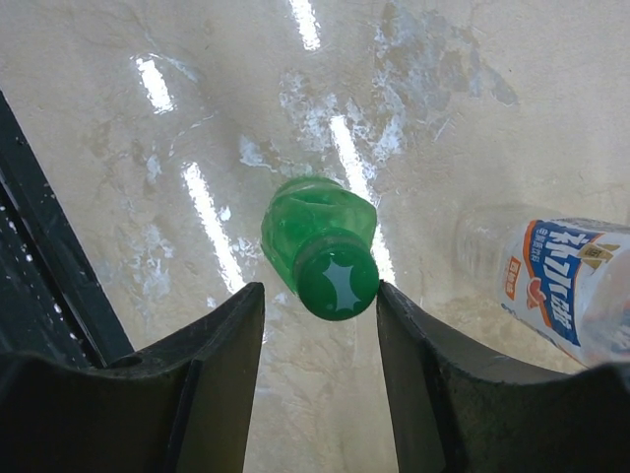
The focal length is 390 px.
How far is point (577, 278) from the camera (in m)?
0.172
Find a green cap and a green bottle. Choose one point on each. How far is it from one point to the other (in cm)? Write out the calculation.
Green cap: at (336, 270), depth ≈ 13.5 cm
Green bottle: at (318, 229), depth ≈ 15.5 cm
Offset across the image ≈ 1.6 cm
Depth offset = 15.5 - 13.5 = 2.0 cm
Straight-line distance = √(offset across the image² + depth offset²) = √(1.6² + 2.0²) = 2.6 cm
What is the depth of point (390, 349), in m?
0.118
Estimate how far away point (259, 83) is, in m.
0.267
